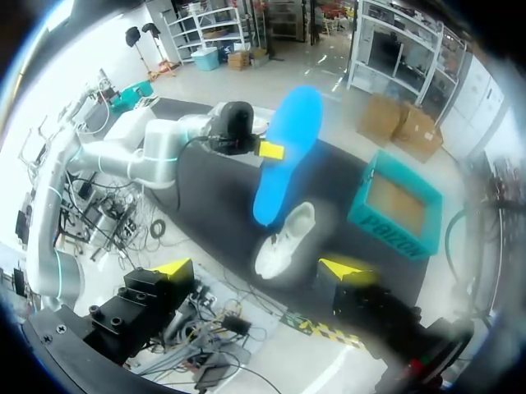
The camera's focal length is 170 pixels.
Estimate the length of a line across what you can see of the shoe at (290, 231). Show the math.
True span ≈ 28.6 cm
Edge pixels: (261, 277), (309, 202)
Apparent span = √((309 − 261)² + (277 − 202)²) = 89 px
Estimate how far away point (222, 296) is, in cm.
111.4
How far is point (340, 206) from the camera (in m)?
0.636
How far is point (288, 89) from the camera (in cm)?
224.8
